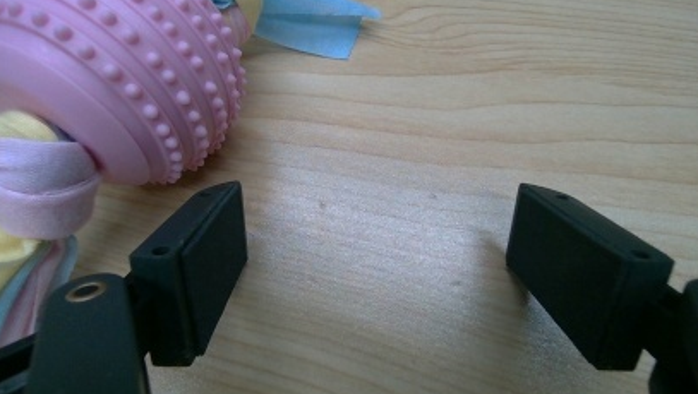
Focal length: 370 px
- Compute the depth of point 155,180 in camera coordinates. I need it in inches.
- 3.7 inches.
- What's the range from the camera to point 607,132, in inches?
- 4.8 inches.
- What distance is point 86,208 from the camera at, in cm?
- 8.0 centimetres.
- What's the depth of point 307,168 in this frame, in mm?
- 115 millimetres.
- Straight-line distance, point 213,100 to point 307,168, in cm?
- 3.6 centimetres.
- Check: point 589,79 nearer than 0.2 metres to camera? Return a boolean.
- True
